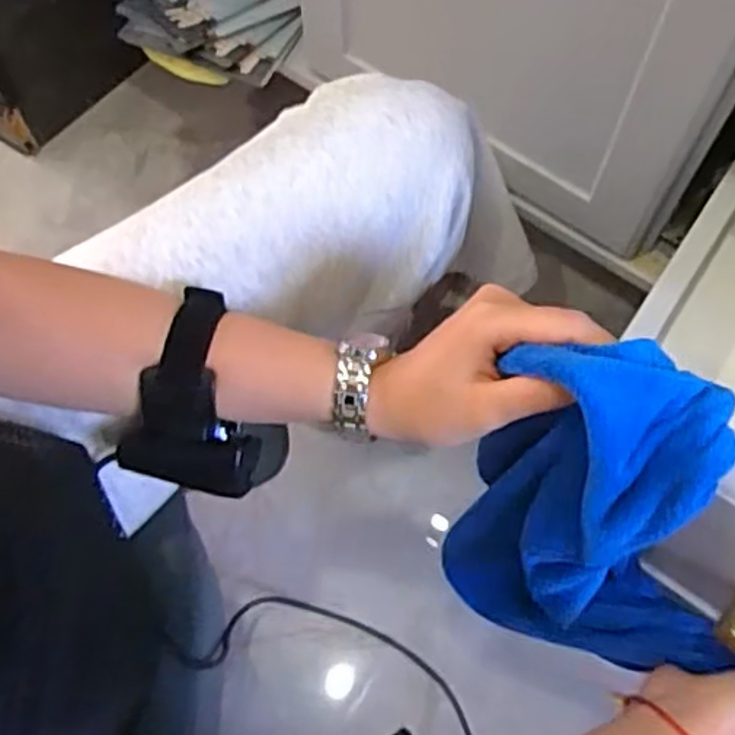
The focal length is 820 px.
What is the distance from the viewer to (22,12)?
90.6 centimetres

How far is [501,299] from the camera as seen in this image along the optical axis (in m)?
0.38

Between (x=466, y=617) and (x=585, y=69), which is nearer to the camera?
(x=585, y=69)

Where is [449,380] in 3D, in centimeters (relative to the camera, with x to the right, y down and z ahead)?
(3.9, 0.5, 38.5)

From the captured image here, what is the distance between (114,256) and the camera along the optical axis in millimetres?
467

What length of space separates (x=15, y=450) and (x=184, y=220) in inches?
5.64

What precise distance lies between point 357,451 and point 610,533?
51.7cm

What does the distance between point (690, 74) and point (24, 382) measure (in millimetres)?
396

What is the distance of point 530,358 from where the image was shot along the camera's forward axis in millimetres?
353

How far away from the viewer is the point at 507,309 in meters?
0.37

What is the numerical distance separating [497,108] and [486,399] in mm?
300

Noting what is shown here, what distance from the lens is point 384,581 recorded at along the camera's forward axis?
2.704 feet

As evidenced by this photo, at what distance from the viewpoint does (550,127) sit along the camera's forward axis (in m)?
0.56

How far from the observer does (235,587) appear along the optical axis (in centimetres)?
82.5

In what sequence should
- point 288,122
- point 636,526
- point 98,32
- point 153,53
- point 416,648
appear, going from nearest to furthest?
point 636,526 < point 288,122 < point 153,53 < point 416,648 < point 98,32

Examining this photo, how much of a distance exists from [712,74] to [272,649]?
0.63 meters

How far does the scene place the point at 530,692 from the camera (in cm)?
76.0

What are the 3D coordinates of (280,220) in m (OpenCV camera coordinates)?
(-0.048, -0.083, 0.455)

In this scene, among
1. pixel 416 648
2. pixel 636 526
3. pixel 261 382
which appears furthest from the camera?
pixel 416 648

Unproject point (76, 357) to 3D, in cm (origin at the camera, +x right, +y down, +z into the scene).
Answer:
(-13.6, -0.7, 40.6)

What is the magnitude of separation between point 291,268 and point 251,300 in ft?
0.10

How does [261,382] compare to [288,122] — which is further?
[288,122]

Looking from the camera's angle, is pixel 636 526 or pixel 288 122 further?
pixel 288 122
